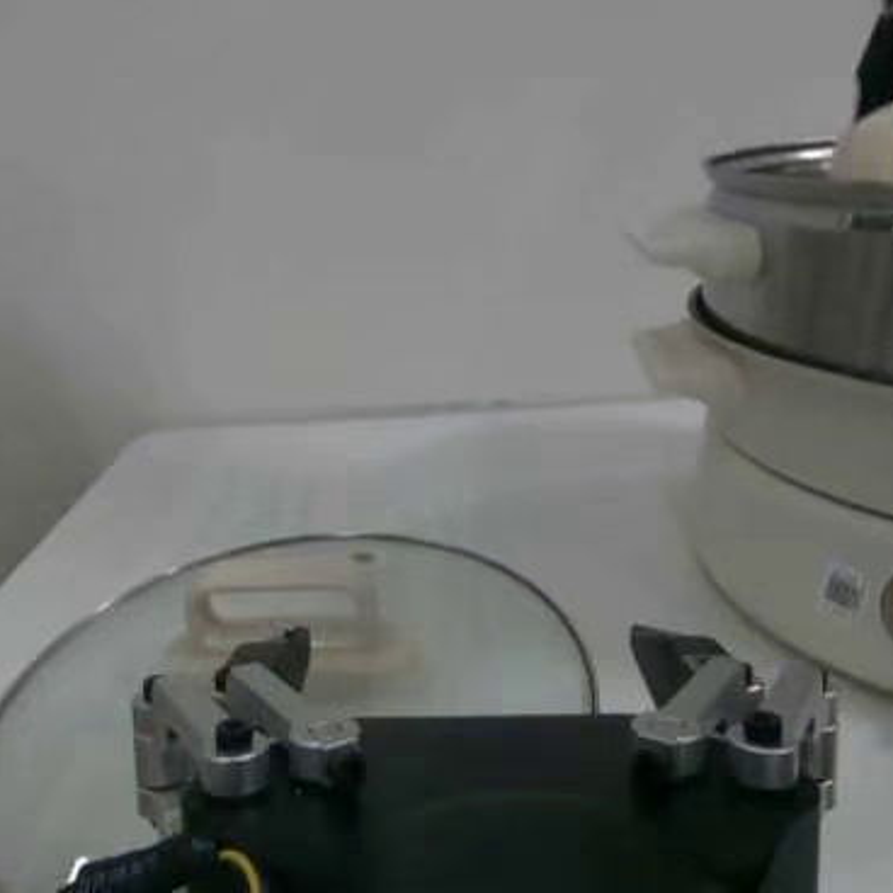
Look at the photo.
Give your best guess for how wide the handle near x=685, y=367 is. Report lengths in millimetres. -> 31 mm.
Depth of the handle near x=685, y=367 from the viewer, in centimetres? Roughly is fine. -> 38 cm.
